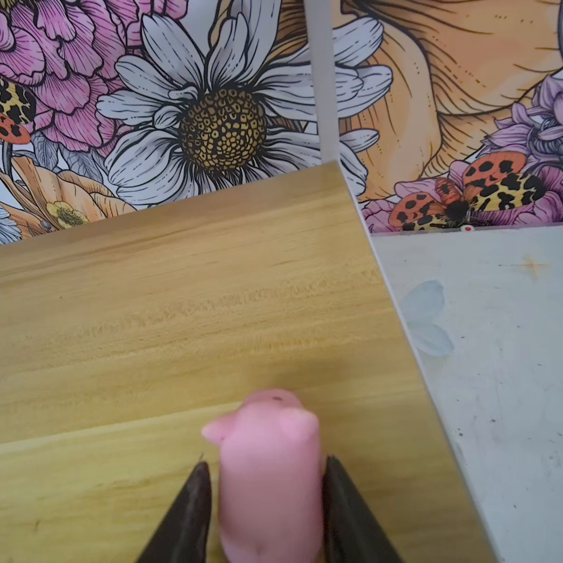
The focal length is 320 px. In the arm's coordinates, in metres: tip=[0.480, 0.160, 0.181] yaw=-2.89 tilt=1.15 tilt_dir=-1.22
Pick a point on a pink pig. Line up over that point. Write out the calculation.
Pink pig: at (267, 492)
Going straight down, the gripper lands at: (263, 477)
Offset right in the picture ~ 0.004 m
Offset up in the picture ~ -0.005 m
Picture right, in the arm's axes = (cos(yaw), sin(yaw)) = (cos(-2.89), sin(-2.89)) = (-0.969, -0.249)
Picture up, in the arm's axes = (-sin(yaw), cos(yaw)) = (0.249, -0.969)
Move = offset right * picture right + offset up * picture up = 0.004 * (-0.969, -0.249) + (-0.005) * (0.249, -0.969) = (-0.005, 0.004) m
Target = tip + move = (0.480, 0.160) + (-0.005, 0.004) = (0.475, 0.164) m
Distance to move = sqrt((-0.005)**2 + 0.004**2) = 0.006 m
Already lined up (within 0.02 m)? 0.006 < 0.02, so yes
